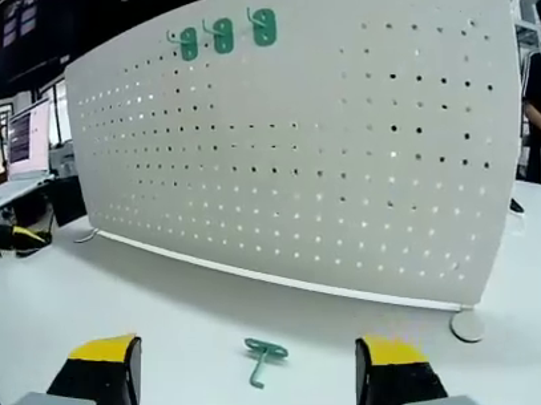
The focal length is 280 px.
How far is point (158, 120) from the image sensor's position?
0.359 metres

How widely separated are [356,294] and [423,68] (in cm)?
26.7

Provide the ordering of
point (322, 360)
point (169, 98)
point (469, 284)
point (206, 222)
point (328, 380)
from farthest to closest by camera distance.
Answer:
point (206, 222), point (169, 98), point (469, 284), point (322, 360), point (328, 380)

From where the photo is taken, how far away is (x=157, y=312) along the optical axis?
12.16 inches

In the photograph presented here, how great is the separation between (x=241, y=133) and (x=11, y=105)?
17.452 feet

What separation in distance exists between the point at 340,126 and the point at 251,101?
0.335 ft

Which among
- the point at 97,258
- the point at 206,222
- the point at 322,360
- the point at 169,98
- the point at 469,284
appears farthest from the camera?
the point at 97,258

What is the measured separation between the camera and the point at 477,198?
0.767 feet

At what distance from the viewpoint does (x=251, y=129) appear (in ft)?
1.020

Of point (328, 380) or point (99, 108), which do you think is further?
point (99, 108)

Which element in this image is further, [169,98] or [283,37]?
[169,98]

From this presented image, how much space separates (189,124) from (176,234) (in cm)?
17.6

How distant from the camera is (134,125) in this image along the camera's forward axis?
38.0cm

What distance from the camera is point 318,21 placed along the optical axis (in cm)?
24.0

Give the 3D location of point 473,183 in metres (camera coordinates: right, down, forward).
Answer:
(0.209, -0.020, 0.232)

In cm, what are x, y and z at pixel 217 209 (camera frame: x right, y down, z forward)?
(-7.0, 0.9, 36.9)

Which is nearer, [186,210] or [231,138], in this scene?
[231,138]

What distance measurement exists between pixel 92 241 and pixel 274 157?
1.436 ft

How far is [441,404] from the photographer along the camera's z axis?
48 mm

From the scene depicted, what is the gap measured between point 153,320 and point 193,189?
183 mm

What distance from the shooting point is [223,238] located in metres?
0.381

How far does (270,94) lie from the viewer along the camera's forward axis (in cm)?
28.8

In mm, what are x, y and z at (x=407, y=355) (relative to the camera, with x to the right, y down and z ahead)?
(49, 52, 79)
